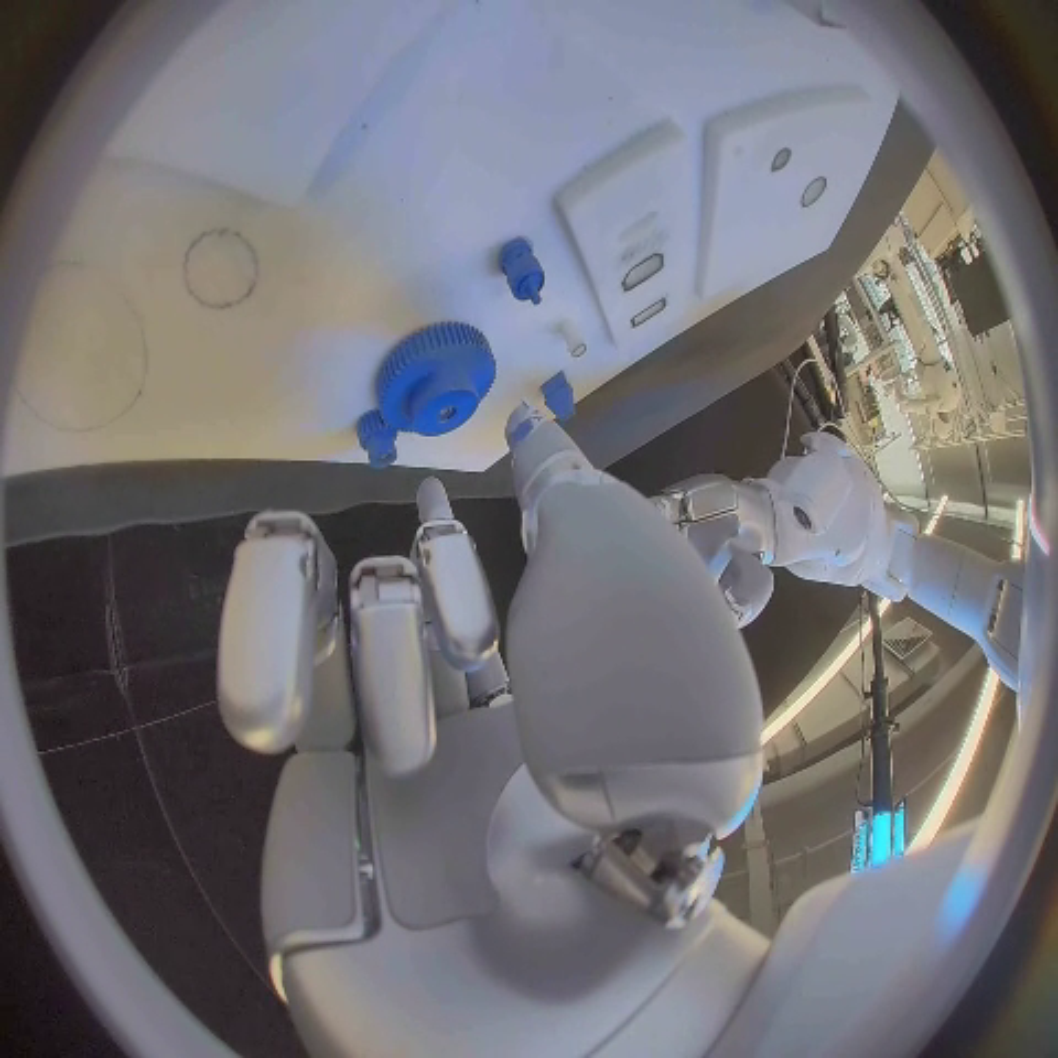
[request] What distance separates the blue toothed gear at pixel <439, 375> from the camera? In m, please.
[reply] 0.12 meters.
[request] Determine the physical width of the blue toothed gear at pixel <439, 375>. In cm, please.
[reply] 6 centimeters.
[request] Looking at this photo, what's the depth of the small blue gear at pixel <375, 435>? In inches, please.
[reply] 6 inches.
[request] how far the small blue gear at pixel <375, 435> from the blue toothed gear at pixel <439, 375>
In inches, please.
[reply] 2 inches.
